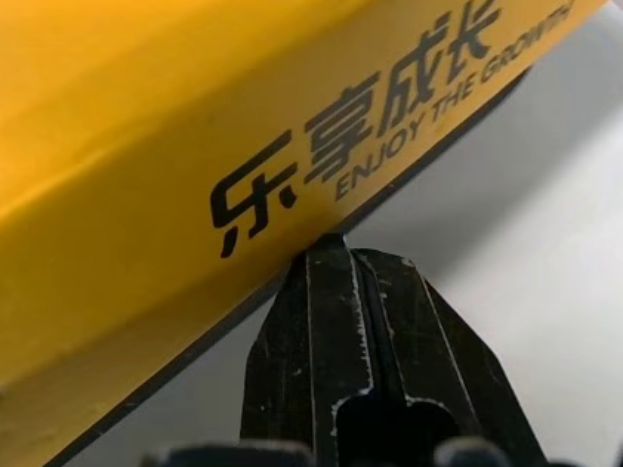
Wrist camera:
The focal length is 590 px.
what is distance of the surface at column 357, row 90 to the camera 7.0 centimetres
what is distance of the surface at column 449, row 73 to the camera 8.3 centimetres
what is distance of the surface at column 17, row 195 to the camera 6.3 centimetres
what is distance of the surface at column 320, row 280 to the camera 8.0 centimetres
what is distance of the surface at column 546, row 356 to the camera 13.3 centimetres
